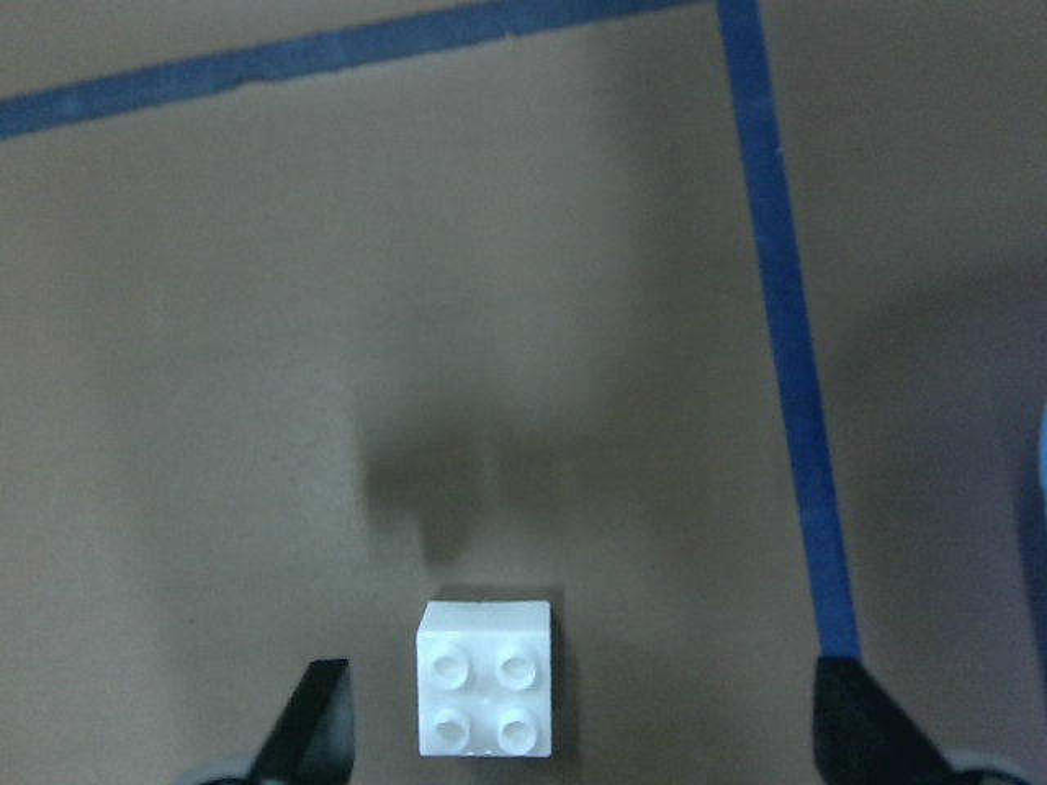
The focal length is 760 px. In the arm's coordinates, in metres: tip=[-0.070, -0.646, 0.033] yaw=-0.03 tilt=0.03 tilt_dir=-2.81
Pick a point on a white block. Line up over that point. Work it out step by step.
White block: at (485, 653)
Spot straight below the gripper: (580, 609)
Error right in the picture ~ -0.023 m
Error up in the picture ~ -0.003 m
Picture right, in the arm's axes = (cos(yaw), sin(yaw)) = (cos(-0.03), sin(-0.03)) = (1.000, -0.030)
Picture up, in the arm's axes = (-sin(yaw), cos(yaw)) = (0.030, 1.000)
Move = error right * picture right + error up * picture up = -0.023 * (1.000, -0.030) + (-0.003) * (0.030, 1.000) = (-0.023, -0.002) m
New position = tip + move = (-0.070, -0.646) + (-0.023, -0.002) = (-0.093, -0.648) m
Length of the move = sqrt((-0.023)**2 + (-0.002)**2) = 0.023 m
Lined up before moving (within 0.02 m)? 0.023 >= 0.02, so no
